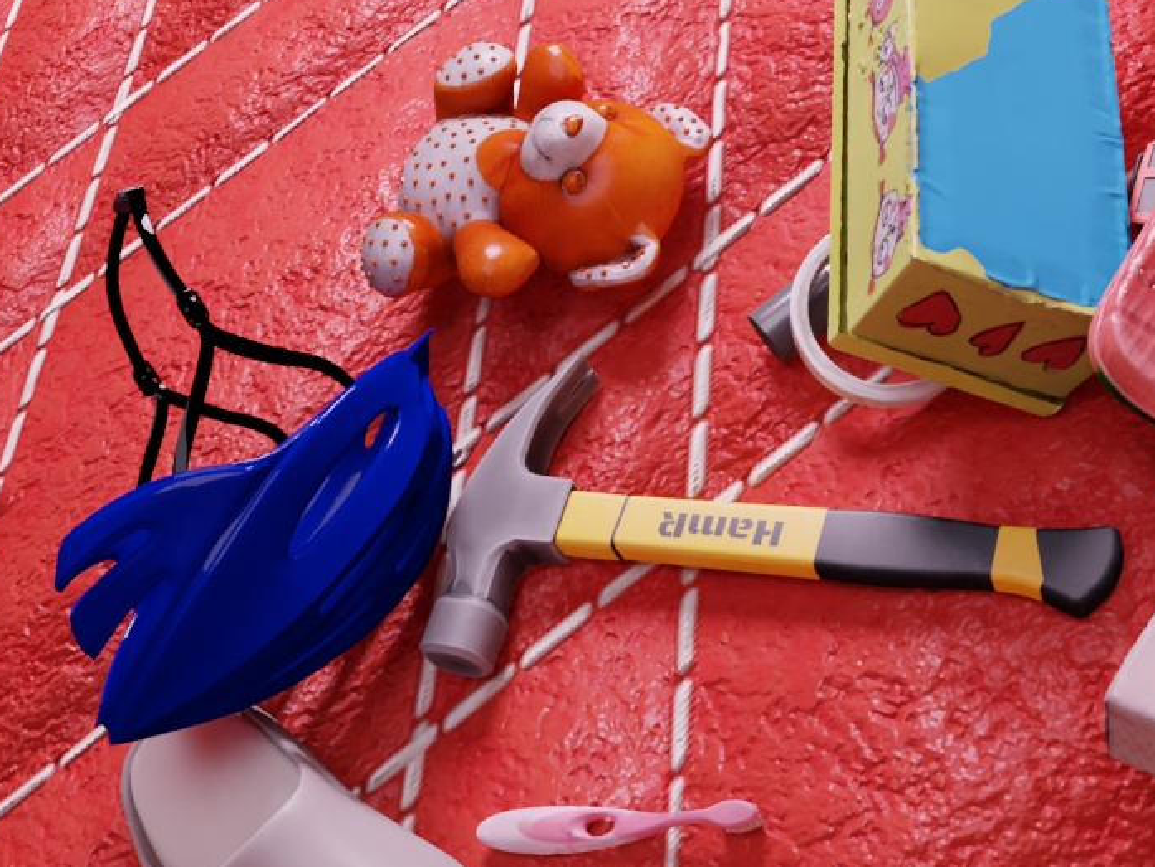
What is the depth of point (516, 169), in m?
0.77
